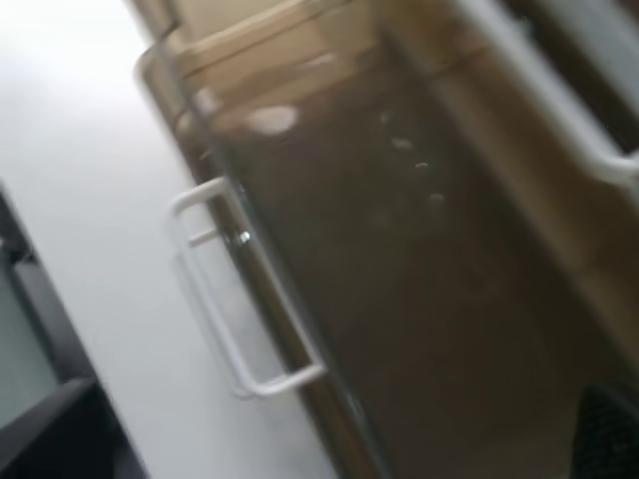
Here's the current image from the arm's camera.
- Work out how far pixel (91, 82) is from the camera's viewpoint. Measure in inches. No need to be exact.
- Around 18 inches.
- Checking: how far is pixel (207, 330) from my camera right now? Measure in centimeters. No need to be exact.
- It's 41 centimeters away.
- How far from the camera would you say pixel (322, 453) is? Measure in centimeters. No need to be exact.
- It's about 40 centimeters away.
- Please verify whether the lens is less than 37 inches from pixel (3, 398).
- Yep.
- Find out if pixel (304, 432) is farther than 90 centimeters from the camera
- Nope.
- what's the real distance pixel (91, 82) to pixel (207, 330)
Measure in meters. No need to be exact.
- Close to 0.21 meters.
